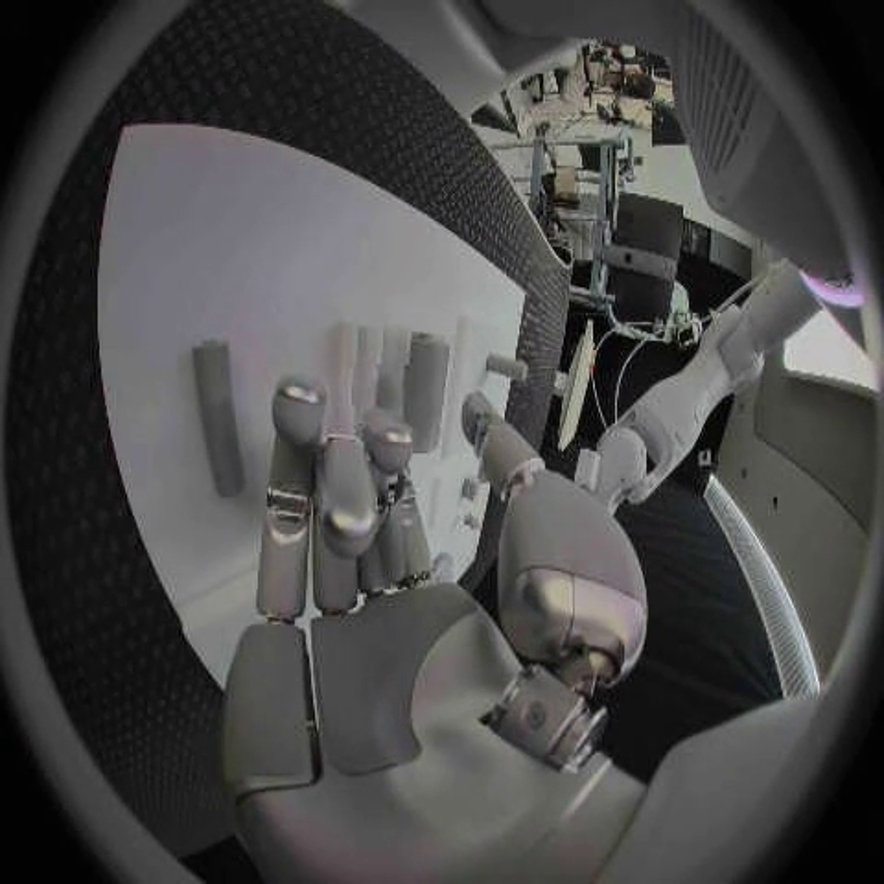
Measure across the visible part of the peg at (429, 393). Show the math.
Real span: about 2.5 cm
Opposite edges: (404, 390), (444, 395)
Span in the image = sqrt((444 - 404)^2 + (395 - 390)^2) = 40 px
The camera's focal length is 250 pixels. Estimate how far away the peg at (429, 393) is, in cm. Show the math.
Depth = focal length * real span / span in the image = 250 * 2.5 / 40 = 15.6 cm
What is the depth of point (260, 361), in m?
0.09
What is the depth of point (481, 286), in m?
0.21
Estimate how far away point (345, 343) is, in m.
0.12
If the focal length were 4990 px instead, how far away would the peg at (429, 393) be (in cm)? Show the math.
Depth = focal length * real span / span in the image = 4990 * 2.5 / 40 = 311.9 cm
